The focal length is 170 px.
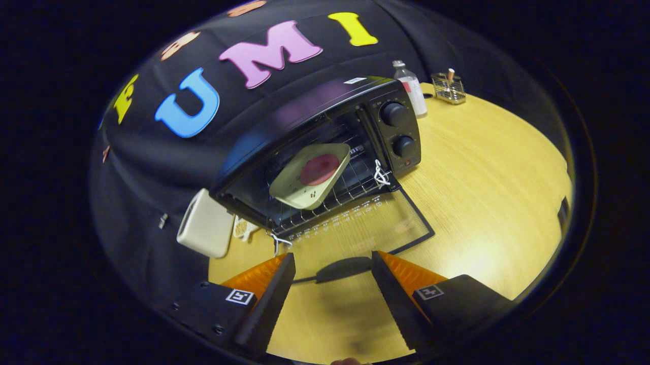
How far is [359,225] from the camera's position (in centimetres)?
28.3

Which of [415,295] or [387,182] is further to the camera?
[387,182]

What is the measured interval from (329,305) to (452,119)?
548mm

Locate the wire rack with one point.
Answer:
[350,190]

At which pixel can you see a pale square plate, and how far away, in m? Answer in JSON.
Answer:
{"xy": [310, 177], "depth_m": 0.293}

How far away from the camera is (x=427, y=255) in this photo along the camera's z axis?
0.19 metres

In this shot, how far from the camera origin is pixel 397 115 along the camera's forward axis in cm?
17.5

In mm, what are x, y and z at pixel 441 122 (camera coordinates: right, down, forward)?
(291, -200, 327)

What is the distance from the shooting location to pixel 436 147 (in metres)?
0.30

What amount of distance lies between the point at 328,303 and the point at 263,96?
0.78 m

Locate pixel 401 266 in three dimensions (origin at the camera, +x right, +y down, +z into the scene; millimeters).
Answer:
(56, 69, 107)

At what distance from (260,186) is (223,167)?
3.95 inches

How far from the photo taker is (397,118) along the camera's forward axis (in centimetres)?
17.8

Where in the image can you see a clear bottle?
(412, 94)

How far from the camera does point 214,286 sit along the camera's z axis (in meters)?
0.06

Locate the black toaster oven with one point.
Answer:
[315, 131]

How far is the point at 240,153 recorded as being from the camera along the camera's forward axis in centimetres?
23.4

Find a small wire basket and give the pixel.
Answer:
[449, 88]

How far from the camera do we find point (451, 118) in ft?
1.03

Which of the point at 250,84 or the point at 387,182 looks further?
the point at 250,84

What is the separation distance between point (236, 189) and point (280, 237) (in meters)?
0.13

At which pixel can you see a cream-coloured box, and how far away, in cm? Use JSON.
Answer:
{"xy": [205, 230], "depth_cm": 37.1}
